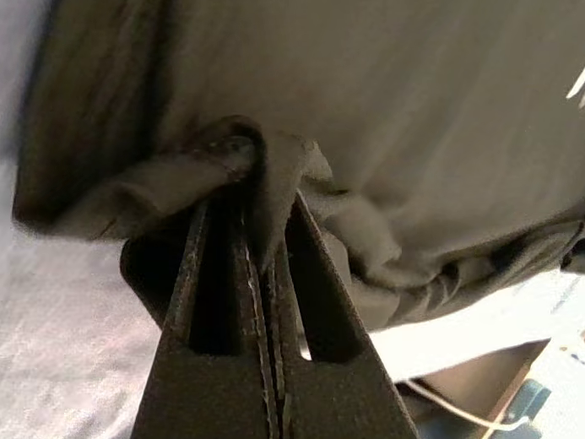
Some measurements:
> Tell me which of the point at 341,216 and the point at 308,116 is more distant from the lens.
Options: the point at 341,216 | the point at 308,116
the point at 341,216
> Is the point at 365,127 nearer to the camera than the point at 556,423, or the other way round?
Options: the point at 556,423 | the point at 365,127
the point at 365,127
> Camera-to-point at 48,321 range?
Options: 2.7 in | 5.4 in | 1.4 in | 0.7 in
5.4 in
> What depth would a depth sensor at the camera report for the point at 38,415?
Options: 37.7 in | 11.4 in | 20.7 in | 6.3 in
6.3 in
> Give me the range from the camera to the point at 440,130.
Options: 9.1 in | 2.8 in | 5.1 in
9.1 in
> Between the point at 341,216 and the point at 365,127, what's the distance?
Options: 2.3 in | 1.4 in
1.4 in
